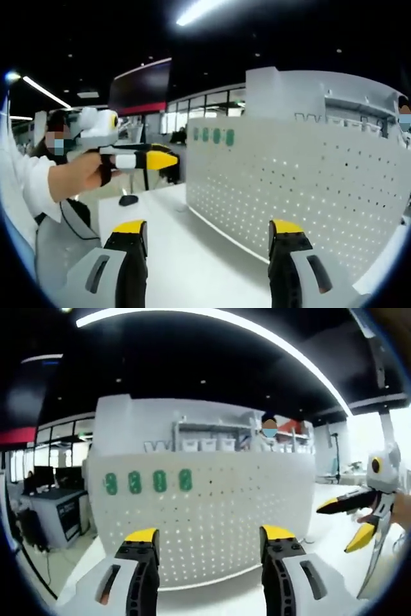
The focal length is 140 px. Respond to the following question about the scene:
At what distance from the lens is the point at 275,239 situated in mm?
71

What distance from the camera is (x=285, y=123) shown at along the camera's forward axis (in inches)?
9.26

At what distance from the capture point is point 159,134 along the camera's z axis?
15.746 ft

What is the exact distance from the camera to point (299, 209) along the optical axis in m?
0.219

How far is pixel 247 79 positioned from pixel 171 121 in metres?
3.484

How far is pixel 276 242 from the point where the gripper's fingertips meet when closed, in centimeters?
6.8

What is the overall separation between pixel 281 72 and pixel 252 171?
2962 mm

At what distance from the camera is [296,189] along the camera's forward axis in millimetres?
226

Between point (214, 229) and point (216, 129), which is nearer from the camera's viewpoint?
point (216, 129)

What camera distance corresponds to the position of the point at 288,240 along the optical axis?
0.066 meters

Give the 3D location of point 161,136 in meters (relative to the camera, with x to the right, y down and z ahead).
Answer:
(-1.756, -0.807, 4.831)

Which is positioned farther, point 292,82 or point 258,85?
point 258,85

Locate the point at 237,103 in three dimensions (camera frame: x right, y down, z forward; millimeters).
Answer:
(869, -1632, 3745)

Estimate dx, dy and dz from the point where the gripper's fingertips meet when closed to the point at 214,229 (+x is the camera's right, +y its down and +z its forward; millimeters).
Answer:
(13, 193, 304)

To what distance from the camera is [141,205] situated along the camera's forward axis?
1.722 feet

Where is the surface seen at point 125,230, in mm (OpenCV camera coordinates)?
(-63, 55, 80)

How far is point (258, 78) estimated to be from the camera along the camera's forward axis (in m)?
2.416

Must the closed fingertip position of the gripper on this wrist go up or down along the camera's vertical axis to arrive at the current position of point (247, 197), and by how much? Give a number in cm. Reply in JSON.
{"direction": "down", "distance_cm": 4.4}

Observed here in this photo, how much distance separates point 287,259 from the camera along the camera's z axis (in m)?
0.049

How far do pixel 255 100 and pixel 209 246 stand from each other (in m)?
2.848

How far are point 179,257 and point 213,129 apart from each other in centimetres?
38.6

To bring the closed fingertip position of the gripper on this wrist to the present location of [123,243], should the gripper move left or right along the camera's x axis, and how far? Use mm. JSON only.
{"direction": "left", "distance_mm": 67}

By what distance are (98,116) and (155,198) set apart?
0.519m

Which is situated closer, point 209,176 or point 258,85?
point 209,176

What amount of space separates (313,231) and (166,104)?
80.3 cm

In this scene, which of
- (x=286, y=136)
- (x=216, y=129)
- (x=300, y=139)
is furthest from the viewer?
(x=216, y=129)

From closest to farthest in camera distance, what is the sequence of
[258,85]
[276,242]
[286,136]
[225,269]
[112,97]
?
[276,242] → [286,136] → [225,269] → [112,97] → [258,85]
